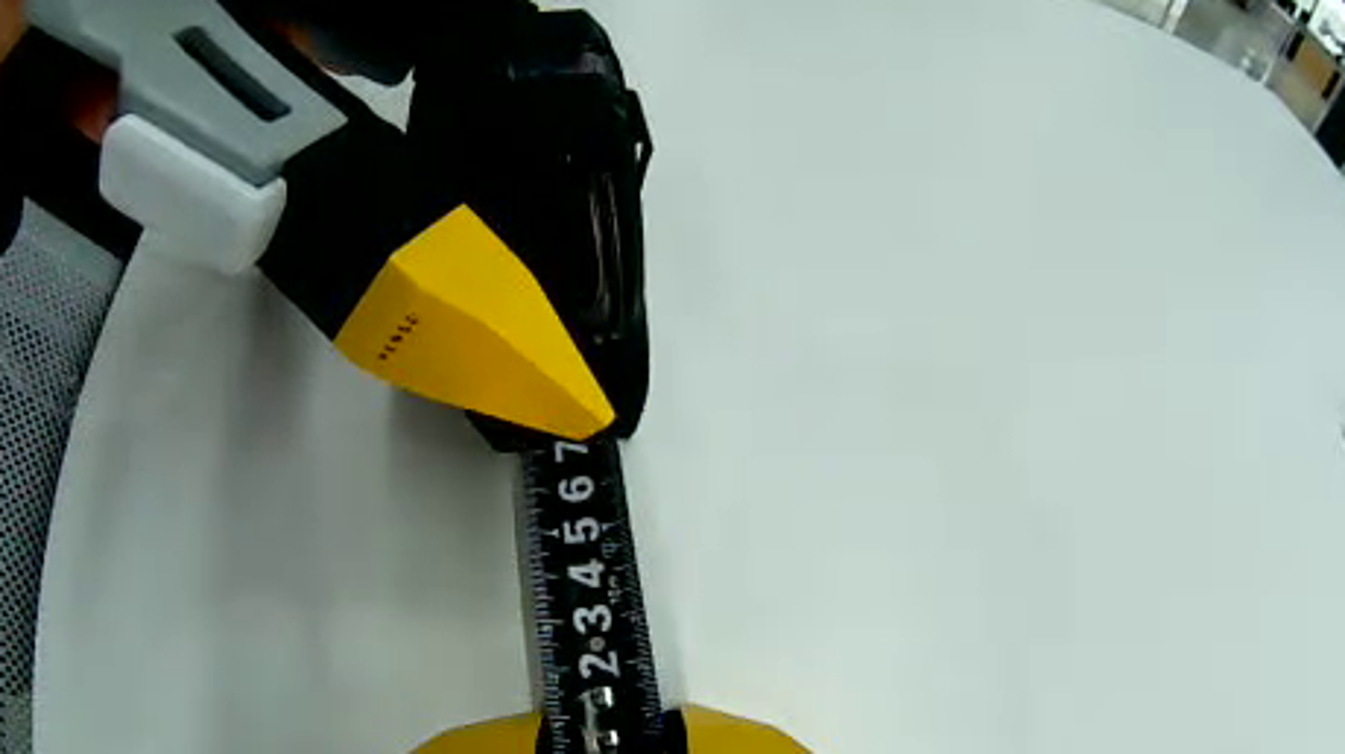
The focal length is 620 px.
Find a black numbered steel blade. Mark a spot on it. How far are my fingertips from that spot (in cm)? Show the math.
Where the fingertips would meet: pixel (628, 686), depth ≈ 12.5 cm
Black numbered steel blade: pixel (600, 705), depth ≈ 10.6 cm
Forward = object depth - fingertip depth = 10.6 - 12.5 = -1.9 cm
Right of the fingertips ≈ -0.6 cm
Down from the fingertips ≈ -0.5 cm
Total distance = sqrt(forward^2 + right^2 + down^2) = sqrt((-1.9)^2 + (-0.6)^2 + (-0.5)^2) = 2.1 cm
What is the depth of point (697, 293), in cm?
17.4
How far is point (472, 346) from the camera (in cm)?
10.2
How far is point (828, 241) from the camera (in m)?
0.181
